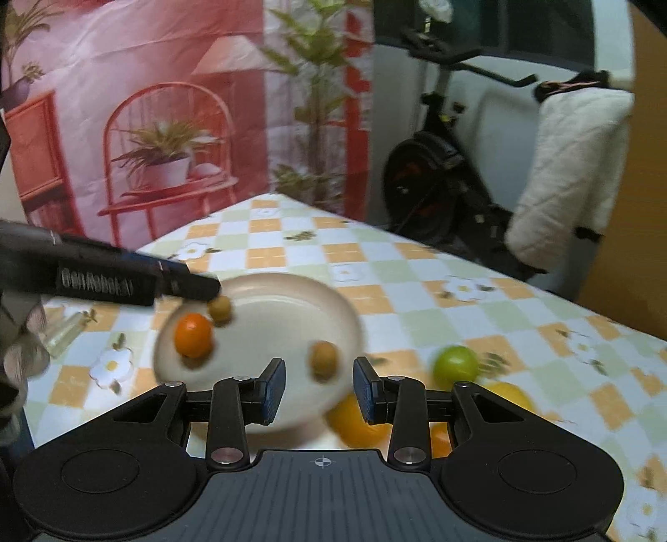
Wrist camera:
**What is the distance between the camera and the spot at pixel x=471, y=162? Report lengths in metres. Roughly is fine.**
1.03 m

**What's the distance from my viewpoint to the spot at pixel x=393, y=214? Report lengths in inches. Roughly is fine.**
59 in

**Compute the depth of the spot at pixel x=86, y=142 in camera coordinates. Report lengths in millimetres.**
671 mm

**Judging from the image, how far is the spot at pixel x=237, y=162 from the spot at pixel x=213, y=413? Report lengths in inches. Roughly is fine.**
41 in

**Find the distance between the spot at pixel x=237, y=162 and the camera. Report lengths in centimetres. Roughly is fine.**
96 cm

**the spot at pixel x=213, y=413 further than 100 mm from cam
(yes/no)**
No

